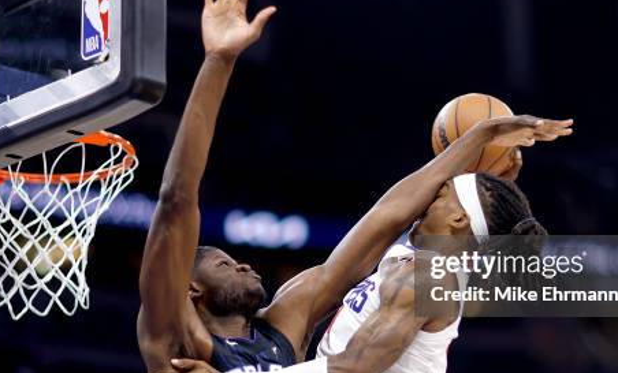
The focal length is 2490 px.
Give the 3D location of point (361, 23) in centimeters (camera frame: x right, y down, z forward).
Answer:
(43, -132, 2022)

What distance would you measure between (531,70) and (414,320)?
42.9 ft

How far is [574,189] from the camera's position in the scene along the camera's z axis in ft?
62.3

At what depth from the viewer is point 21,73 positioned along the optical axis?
7.09 m

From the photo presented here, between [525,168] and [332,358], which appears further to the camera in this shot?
[525,168]

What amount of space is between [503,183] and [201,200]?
1053 centimetres

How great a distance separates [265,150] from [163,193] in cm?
1195

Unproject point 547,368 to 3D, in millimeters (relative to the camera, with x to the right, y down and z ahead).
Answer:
(1762, 1343, 18336)

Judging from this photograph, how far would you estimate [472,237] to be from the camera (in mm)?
7541

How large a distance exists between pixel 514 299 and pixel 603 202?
11.7ft

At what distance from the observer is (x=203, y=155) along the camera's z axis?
22.1 feet

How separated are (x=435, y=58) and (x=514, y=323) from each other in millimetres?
2478

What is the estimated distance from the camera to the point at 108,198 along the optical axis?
27.7 feet

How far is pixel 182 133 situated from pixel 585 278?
11.1 meters

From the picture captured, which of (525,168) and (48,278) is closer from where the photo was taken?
(48,278)

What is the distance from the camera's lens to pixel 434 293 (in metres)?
7.29

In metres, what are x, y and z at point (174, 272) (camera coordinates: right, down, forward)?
(-0.38, 0.24, 6.93)

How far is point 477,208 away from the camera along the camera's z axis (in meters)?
7.59

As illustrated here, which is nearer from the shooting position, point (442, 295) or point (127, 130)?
point (442, 295)

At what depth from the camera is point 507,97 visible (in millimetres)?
19203

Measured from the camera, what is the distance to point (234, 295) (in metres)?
7.80
